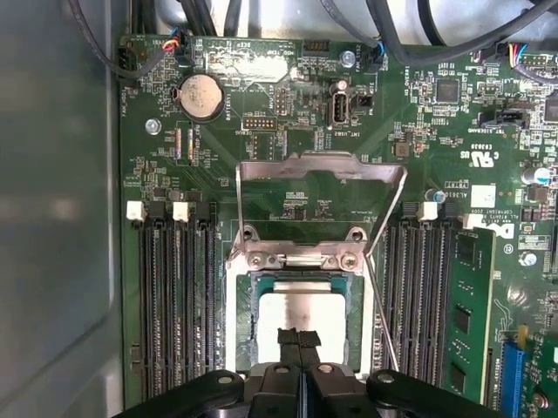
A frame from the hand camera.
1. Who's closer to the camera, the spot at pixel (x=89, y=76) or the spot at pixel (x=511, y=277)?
The spot at pixel (x=89, y=76) is nearer the lens.
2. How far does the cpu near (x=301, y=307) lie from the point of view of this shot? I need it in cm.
17.1 centimeters from the camera.
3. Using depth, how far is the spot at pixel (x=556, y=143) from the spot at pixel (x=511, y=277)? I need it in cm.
Looks like 7.5 centimeters.
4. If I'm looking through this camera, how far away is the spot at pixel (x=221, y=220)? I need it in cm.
About 17.4 centimeters from the camera.
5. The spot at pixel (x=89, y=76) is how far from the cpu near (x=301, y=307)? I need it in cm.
My estimate is 14.1 centimeters.
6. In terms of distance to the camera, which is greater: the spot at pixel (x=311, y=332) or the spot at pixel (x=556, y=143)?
The spot at pixel (x=556, y=143) is further.
